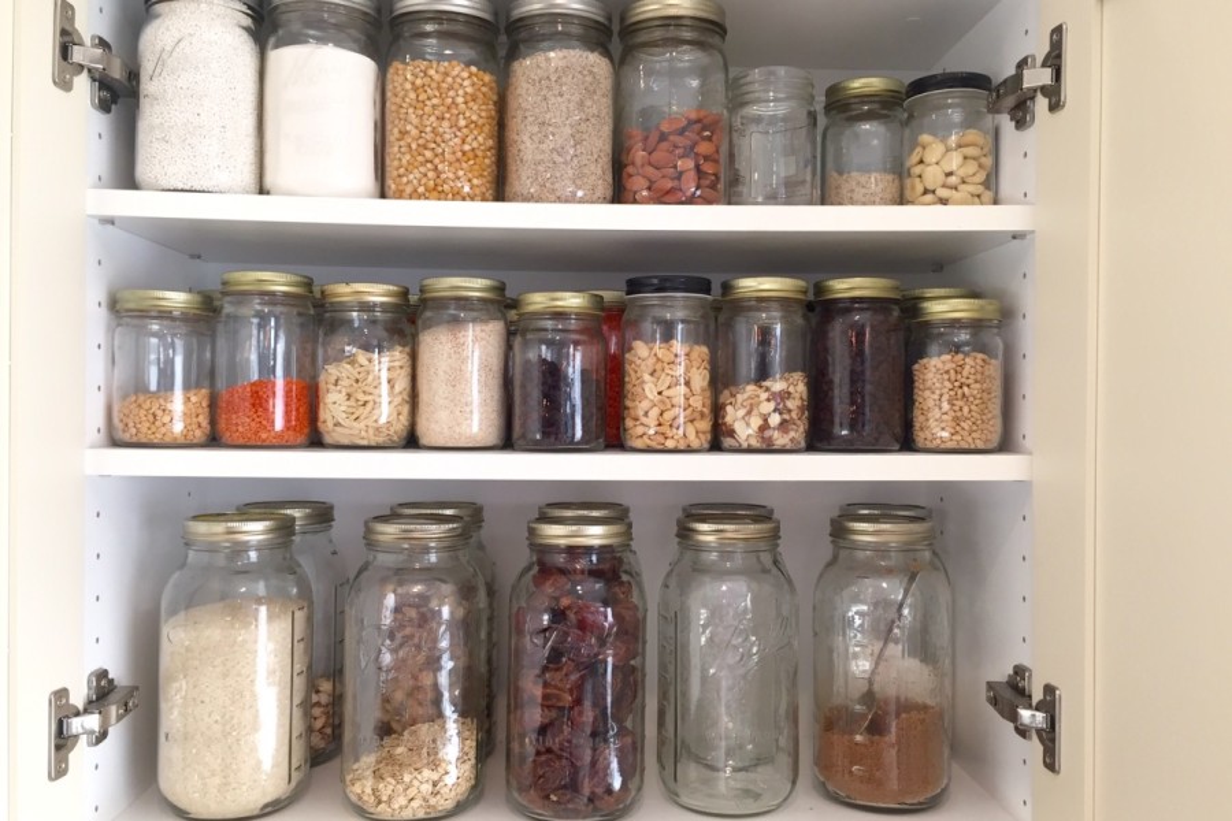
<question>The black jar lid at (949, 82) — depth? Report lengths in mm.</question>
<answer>947</answer>
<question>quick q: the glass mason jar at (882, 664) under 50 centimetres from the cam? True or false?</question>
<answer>False.</answer>
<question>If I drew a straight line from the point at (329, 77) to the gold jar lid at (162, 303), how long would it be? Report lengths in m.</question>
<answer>0.208</answer>
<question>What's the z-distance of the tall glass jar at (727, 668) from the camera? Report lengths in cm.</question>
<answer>95.8</answer>
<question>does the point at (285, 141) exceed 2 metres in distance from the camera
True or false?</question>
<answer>False.</answer>
